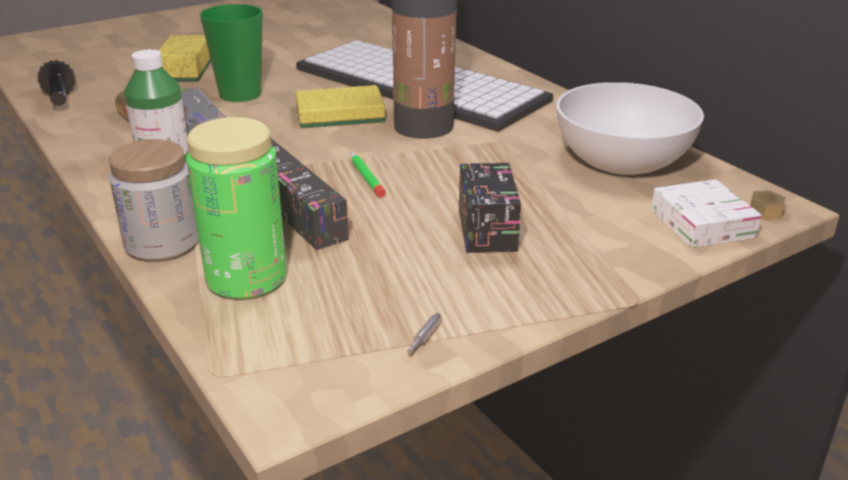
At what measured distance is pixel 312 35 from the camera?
4.651ft

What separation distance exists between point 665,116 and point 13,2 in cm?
338.8

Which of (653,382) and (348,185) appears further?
(653,382)

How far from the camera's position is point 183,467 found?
1.77 m

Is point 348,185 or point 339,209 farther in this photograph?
point 348,185

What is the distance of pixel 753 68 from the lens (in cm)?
107.1

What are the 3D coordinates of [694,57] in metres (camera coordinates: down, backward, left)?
(-0.240, -1.143, -0.355)

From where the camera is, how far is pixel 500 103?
112.5cm

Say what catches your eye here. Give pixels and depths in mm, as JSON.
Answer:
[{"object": "bowl", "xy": [630, 120], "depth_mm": 1059}, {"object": "bottle", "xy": [155, 101], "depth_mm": 945}]

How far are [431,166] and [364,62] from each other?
1.055 ft

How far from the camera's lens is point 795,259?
43.29 inches

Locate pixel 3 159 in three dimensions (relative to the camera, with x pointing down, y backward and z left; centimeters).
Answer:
(-27.7, -299.4, 144.7)

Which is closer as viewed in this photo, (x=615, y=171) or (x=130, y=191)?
(x=130, y=191)

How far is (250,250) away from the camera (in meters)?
0.74

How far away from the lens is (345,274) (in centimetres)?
80.8

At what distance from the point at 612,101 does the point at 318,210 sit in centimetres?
42.9

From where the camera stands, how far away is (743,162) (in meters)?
1.12

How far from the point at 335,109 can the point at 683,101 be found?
0.42m
